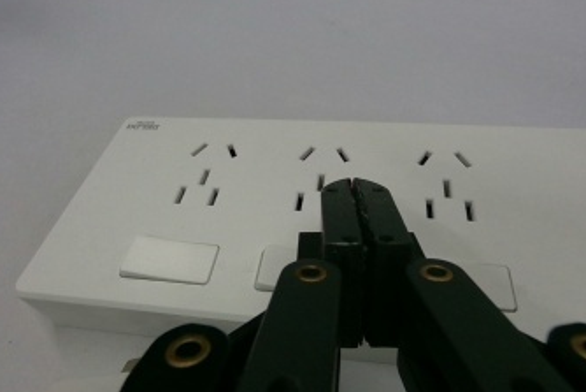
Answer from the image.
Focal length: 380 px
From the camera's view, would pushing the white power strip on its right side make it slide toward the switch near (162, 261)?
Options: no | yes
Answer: yes
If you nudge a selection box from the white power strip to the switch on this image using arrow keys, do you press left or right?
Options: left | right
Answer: left
